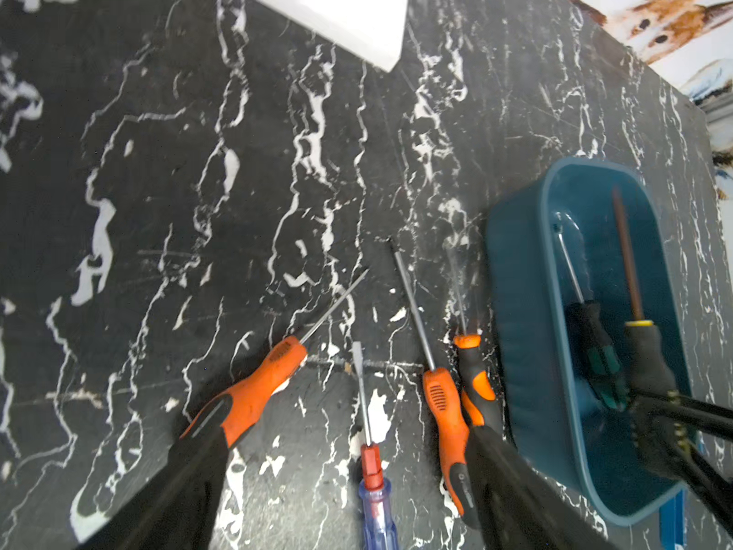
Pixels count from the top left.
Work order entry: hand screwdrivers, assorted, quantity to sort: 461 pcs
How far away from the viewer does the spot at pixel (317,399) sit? 19.9 centimetres
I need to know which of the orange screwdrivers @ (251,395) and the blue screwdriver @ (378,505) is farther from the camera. the blue screwdriver
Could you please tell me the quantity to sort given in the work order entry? 461 pcs
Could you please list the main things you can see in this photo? Screwdrivers, a bin, a white object, gripper fingers
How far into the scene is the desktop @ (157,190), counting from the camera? 17.1 centimetres
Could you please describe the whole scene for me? Several screwdrivers, most with orange and black handles, lie on a dark surface with pale veining. To the right, a blue-teal container holds more tools with dark handles. Dark gripper fingers reach in from the bottom of the view, and part of a white object shows at the top.
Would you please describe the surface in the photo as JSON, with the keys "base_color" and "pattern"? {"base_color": "black", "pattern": "white marble-like veins"}
